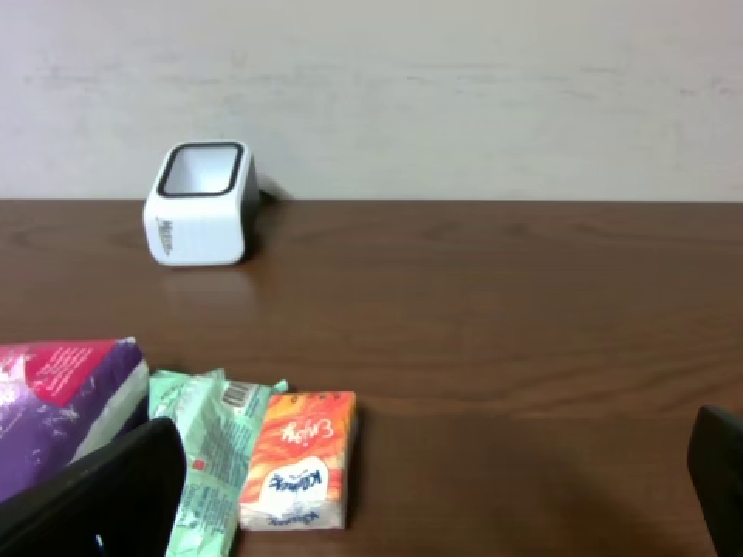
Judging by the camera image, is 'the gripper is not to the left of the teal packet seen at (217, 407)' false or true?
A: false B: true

B

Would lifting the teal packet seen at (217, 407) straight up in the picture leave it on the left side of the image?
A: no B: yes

B

